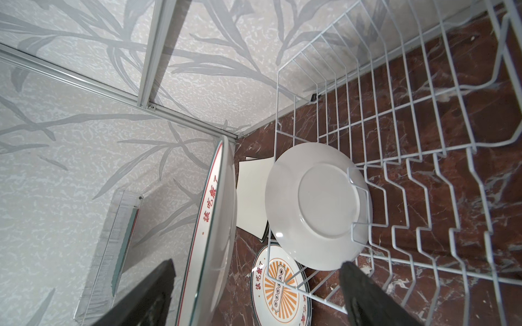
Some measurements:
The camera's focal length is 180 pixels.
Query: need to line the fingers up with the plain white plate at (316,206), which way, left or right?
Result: right
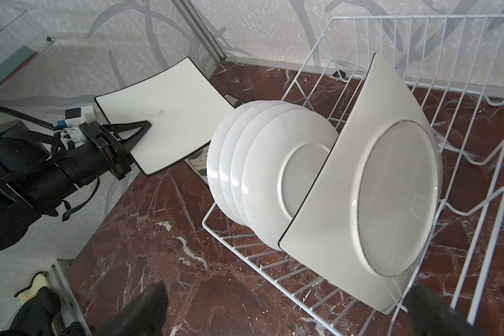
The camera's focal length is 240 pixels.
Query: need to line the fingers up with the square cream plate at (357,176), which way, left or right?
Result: right
